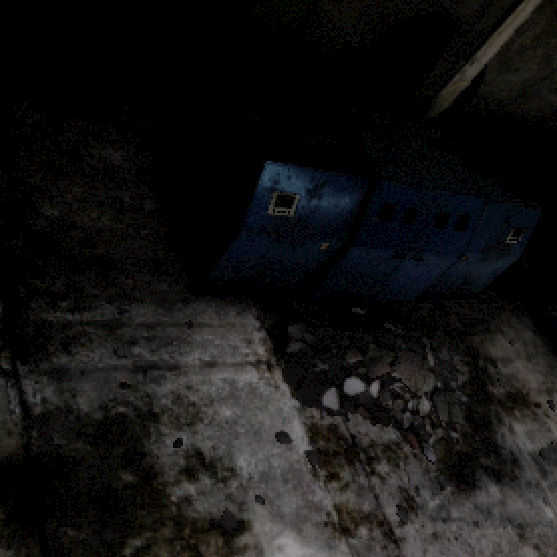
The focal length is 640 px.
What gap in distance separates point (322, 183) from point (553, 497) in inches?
202

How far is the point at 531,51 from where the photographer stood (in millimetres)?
14481

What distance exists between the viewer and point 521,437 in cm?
873

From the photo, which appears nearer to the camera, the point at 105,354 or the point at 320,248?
the point at 105,354

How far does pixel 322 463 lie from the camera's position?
6720 millimetres

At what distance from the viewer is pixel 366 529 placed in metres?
6.50

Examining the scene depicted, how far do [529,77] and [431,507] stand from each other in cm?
1193

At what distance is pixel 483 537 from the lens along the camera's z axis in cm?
725

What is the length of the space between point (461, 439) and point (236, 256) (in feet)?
12.2

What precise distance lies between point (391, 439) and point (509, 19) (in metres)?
6.24

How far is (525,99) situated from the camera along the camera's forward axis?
52.4 ft

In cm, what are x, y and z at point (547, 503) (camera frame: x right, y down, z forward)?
(344, 284, 817)

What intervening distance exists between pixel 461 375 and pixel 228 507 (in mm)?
4294

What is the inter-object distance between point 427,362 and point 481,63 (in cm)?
491

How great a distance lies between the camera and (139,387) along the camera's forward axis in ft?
20.2

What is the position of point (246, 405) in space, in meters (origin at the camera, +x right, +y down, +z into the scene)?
(-0.30, 1.27, 6.67)

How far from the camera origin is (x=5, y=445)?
5222mm

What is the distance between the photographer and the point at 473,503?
24.6 ft

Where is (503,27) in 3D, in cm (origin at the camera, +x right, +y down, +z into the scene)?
(336, -373, 918)
